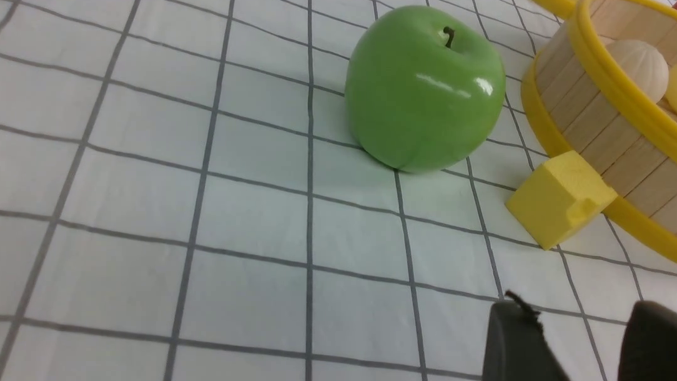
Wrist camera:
- camera to the spot at pixel <27, 345> distance pls
- About 17.0 centimetres from the camera.
- Which is at a greater distance from the camera, the spot at pixel <318, 296> or the spot at pixel <13, 346>?
- Farther: the spot at pixel <318, 296>
- Please report the distance between the lens and the spot at pixel <295, 66>.
- Estimated at 31.0 centimetres.
